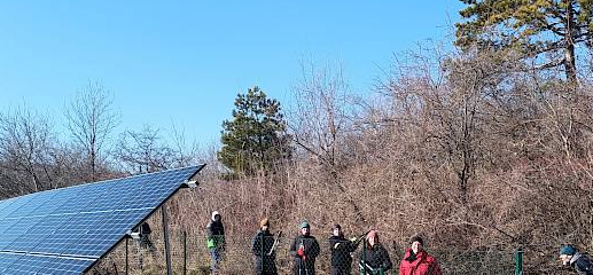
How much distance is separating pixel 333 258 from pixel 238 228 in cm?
830

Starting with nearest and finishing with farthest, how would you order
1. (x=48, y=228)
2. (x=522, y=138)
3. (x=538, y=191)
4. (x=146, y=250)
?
1. (x=48, y=228)
2. (x=538, y=191)
3. (x=522, y=138)
4. (x=146, y=250)

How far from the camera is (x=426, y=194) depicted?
10.3 meters

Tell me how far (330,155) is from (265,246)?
5.93 meters

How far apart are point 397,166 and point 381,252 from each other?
2873mm

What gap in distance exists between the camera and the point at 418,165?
34.6 ft

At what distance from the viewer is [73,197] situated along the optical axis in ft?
22.8

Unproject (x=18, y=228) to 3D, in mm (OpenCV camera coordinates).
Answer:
(-3361, 1110, 6724)

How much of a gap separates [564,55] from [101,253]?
13.6m

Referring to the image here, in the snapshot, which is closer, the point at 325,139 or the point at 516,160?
the point at 516,160

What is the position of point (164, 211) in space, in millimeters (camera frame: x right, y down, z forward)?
(-1155, 651, 4812)

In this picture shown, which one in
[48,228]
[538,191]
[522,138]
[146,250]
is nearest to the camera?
[48,228]

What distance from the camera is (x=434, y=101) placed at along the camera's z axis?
1072 cm

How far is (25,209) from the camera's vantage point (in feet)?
25.4

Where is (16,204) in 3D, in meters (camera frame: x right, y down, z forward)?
(-4.27, 1.03, 8.48)

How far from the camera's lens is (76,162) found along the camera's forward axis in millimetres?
26726

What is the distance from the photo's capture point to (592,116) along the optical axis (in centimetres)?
880

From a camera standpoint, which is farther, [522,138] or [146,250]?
[146,250]

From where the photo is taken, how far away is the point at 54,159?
2652cm

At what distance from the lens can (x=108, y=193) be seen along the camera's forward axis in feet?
20.3

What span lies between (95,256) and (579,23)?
13643mm

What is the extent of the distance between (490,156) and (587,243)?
2.70 meters

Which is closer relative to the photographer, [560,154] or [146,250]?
[560,154]
